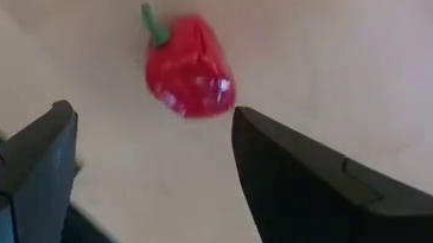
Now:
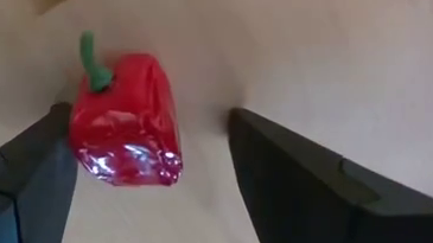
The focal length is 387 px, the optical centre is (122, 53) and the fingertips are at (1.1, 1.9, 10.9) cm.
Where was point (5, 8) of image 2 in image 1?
out of view
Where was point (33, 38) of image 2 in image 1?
[88, 3]
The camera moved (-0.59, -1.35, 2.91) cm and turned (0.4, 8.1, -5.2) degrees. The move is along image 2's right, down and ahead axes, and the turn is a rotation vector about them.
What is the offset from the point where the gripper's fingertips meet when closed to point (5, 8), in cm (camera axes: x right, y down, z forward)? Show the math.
In image 1: out of view, so can't triangulate
Estimated depth ≈ 9.4 cm
Right of the camera = (x − centre x) × depth / focal length = (5 − 122) × 9.4 / 387 = -2.8 cm
Down from the camera = (y − centre y) × depth / focal length = (8 − 53) × 9.4 / 387 = -1.1 cm
Offset = (right, down, depth) − fingertips = (-2.8, -1.1, 9.4) − (1.1, 1.9, 10.9) = (-3.9, -3.0, -1.5) cm
If I closed now, would that point be between the fingertips? no
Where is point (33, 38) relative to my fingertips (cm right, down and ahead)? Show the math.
In image 1: (88, 3)
Lens distortion: small
Without the rotation = (88, 3) rotated by (-0.4, -8.1, 5.2) degrees = (37, -1)
Disparity in y = -1 − 38 = -39 px
Pixels from centre = -1 − 53 = -54 px
Depth = (focal length × move down − pixels from centre × move ahead) / disparity = (387 × (-1.35) − (-54) × 2.91) / (-39) = (-522.45 − (-157.14)) / (-39) = -365.31 / (-39) = 9.4 cm
Right of the camera = (x − centre x) × depth / focal length = (33 − 122) × 9.4 / 387 = -2.2 cm
Down from the camera = (y − centre y) × depth / focal length = (38 − 53) × 9.4 / 387 = -0.4 cm
Offset = (right, down, depth) − fingertips = (-2.2, -0.4, 9.4) − (1.1, 1.9, 10.9) = (-3.3, -2.3, -1.5) cm
If I closed now, would that point be between the fingertips? no
